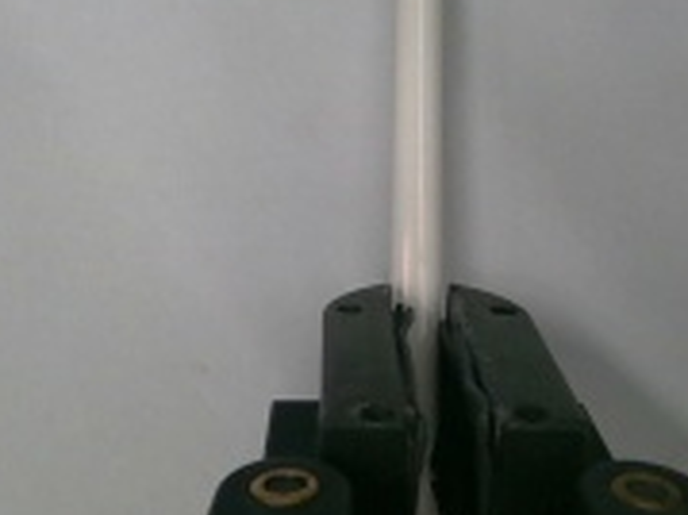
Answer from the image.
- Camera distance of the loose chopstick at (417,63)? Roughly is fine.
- 120 mm
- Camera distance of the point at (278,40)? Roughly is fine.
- 123 mm
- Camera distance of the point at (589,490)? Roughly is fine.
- 64 mm
